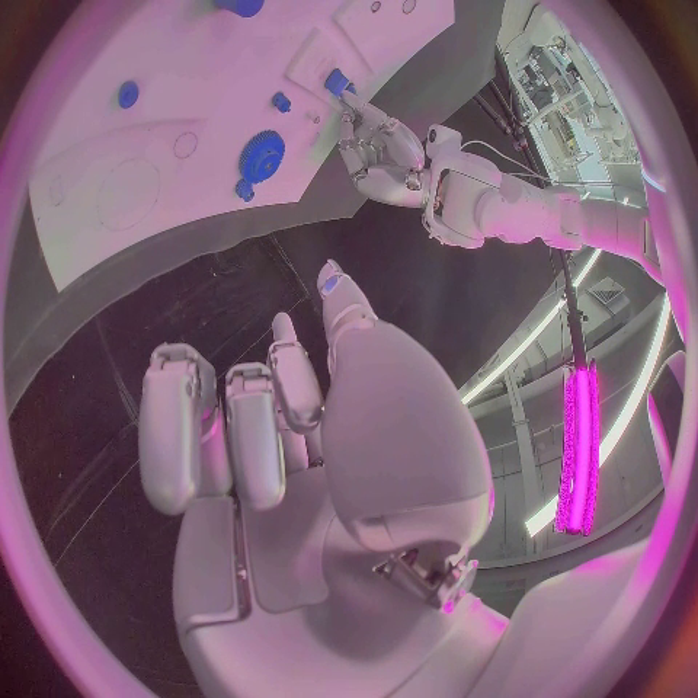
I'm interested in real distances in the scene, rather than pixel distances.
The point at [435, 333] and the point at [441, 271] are 275 millimeters apart.
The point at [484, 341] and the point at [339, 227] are 901 millimeters apart.
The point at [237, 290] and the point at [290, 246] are 328 millimeters apart.
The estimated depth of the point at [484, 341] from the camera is 918 millimeters.
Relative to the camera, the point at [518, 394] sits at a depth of 1721 millimeters.
